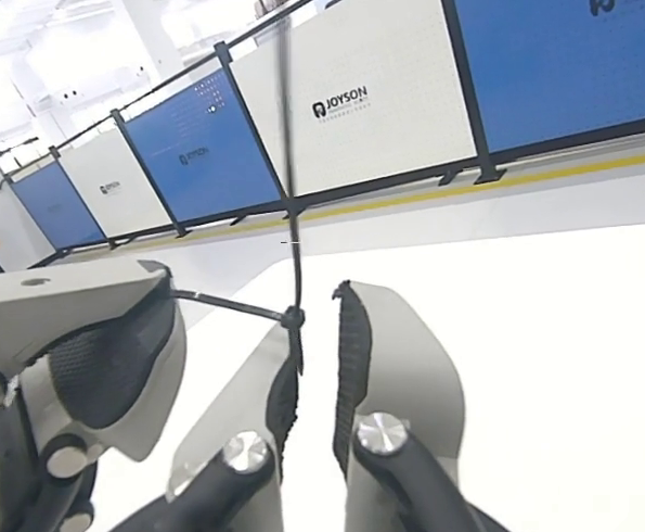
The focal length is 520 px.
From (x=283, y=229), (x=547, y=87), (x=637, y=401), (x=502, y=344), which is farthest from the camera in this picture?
(x=283, y=229)

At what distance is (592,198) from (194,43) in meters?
6.185

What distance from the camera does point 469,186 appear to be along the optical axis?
93.69 inches

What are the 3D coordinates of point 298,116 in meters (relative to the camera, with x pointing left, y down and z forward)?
(0.119, -0.812, 2.881)

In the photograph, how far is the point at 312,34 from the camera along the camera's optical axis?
8.505 ft

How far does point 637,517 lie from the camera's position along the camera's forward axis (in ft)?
0.665

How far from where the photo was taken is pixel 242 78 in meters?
2.945

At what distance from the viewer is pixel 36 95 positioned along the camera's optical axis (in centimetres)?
634.6

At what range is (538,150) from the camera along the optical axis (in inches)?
90.57

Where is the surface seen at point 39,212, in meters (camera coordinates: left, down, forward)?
(2.743, -0.496, 4.844)

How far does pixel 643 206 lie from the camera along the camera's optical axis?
5.344 feet

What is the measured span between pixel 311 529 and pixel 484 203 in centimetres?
204.3

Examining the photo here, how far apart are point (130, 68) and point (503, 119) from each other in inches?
236.84

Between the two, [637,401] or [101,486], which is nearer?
[637,401]

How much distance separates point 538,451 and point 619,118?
223.0 centimetres

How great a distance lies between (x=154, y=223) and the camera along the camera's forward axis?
4.117m

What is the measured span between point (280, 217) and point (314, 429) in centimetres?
293.1

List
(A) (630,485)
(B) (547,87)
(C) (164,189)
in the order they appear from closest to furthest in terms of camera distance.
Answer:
1. (A) (630,485)
2. (B) (547,87)
3. (C) (164,189)

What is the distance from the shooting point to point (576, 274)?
38.8cm

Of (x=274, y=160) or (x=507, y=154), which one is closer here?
(x=507, y=154)

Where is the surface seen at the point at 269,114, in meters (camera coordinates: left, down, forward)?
(0.293, -0.852, 2.978)

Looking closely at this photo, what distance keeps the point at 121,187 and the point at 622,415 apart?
4.240m

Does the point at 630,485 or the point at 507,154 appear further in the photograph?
the point at 507,154
